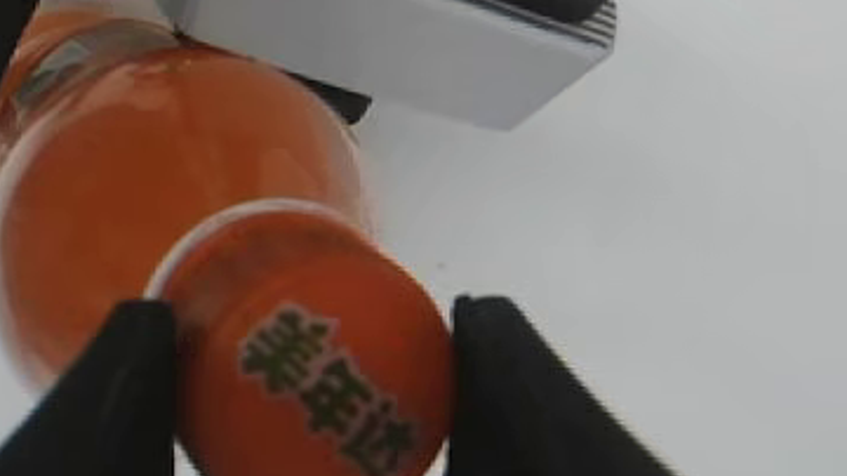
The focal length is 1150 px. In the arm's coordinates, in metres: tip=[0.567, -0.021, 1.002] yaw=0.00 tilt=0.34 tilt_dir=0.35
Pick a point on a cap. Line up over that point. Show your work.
Cap: pixel (316, 399)
Going straight down, the gripper lands at: (316, 387)
Error right in the image ~ -0.004 m
Error up in the image ~ 0.005 m
Image right, in the arm's axes = (cos(yaw), sin(yaw)) = (cos(0.00), sin(0.00)) = (1.000, 0.000)
Image up, in the arm's axes = (-sin(yaw), cos(yaw)) = (0.000, 1.000)
Move = error right * image right + error up * image up = -0.004 * (1.000, 0.000) + 0.005 * (0.000, 1.000) = (-0.004, 0.005) m
New position = tip + move = (0.567, -0.021) + (-0.004, 0.005) = (0.563, -0.016) m
Length of the move = sqrt((-0.004)**2 + 0.005**2) = 0.006 m
Lined up already (within 0.02 m)? 0.006 < 0.02, so yes
